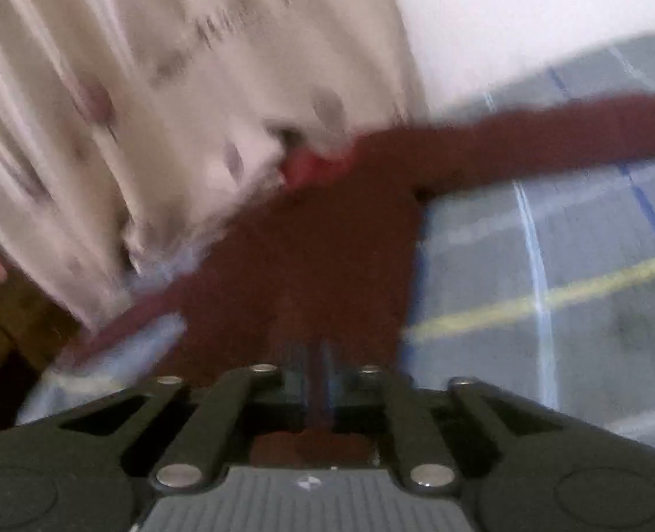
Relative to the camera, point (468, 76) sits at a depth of 58.6 cm.
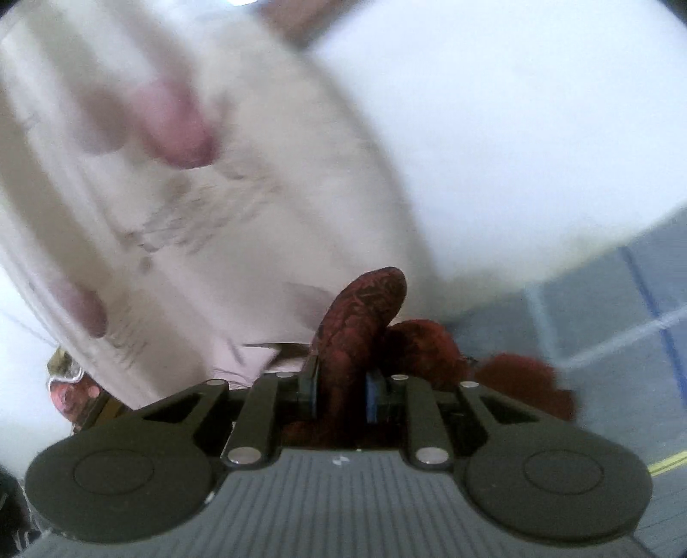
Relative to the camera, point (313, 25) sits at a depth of 20.5 cm.
